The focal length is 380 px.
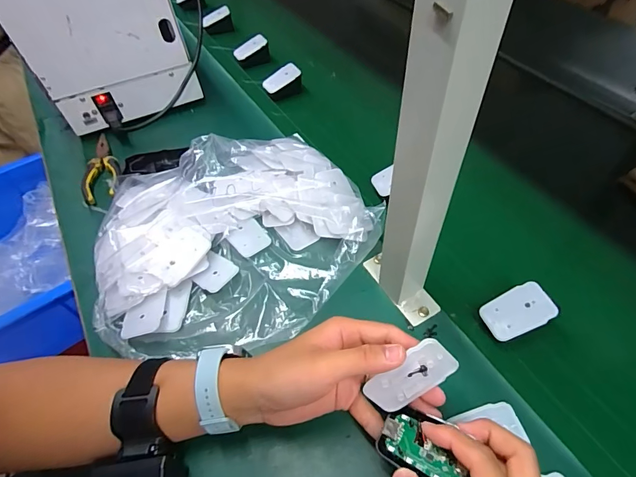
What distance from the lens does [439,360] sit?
0.280m

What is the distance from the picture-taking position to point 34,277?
2.175ft

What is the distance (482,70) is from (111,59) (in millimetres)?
564

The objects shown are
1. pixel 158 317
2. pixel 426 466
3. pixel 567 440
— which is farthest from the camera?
pixel 158 317

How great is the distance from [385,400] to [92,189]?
1.653ft

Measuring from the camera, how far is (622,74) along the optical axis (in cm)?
68.8

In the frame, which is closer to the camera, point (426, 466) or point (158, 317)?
point (426, 466)

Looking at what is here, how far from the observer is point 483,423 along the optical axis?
275 millimetres

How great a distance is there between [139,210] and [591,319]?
54.7 cm

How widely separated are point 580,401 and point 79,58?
75.9 centimetres

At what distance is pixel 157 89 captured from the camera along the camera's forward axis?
25.20 inches

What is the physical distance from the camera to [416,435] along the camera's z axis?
288mm

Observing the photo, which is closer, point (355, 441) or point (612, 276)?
point (355, 441)

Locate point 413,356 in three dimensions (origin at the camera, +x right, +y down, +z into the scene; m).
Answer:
(0.070, 0.086, 0.275)

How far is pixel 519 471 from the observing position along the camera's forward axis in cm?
24.6

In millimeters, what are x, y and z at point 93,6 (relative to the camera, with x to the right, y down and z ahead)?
(-302, -314, 530)

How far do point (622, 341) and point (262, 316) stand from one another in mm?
392

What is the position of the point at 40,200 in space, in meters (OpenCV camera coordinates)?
(-0.518, -0.071, 0.740)

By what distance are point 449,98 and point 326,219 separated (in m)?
0.255

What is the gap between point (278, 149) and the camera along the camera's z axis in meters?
0.554

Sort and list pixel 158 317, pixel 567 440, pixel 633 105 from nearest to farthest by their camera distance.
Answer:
1. pixel 567 440
2. pixel 158 317
3. pixel 633 105

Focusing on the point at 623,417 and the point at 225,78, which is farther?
the point at 225,78

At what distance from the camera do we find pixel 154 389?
31.8cm
